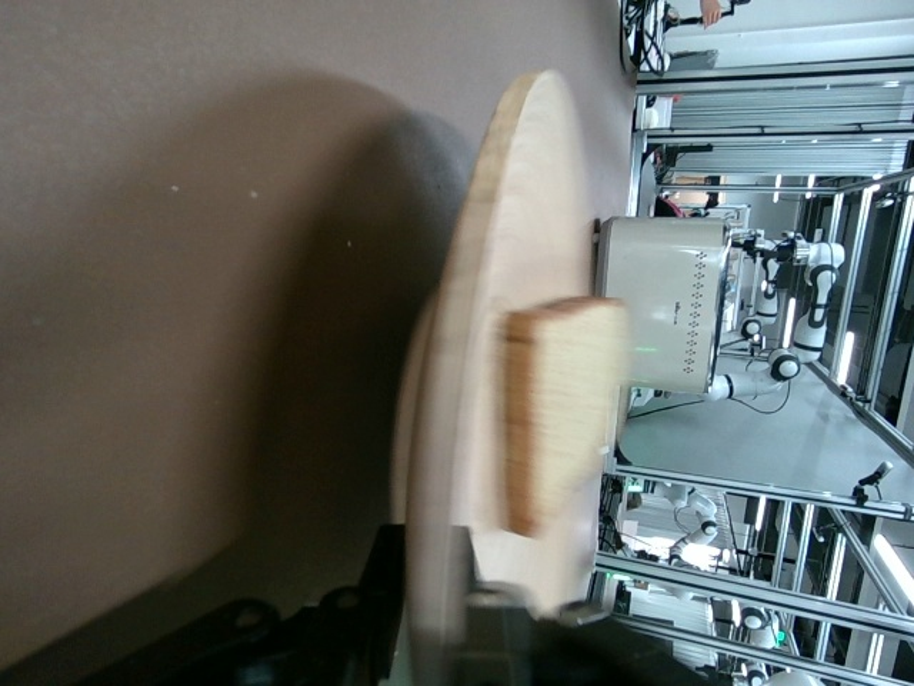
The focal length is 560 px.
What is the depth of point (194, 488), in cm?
12.8
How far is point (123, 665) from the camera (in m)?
0.096
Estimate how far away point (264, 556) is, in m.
0.154
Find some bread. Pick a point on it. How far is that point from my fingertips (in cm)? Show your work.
Where the fingertips would meet: at (426, 558), depth ≈ 16.4 cm
Bread: at (564, 408), depth ≈ 20.3 cm
Forward = object depth - fingertip depth = 20.3 - 16.4 = 3.9 cm
Right of the fingertips ≈ 4.8 cm
Down from the fingertips ≈ -4.1 cm
Distance = sqrt(forward^2 + right^2 + down^2) = sqrt(3.9^2 + 4.8^2 + (-4.1)^2) = 7.4 cm
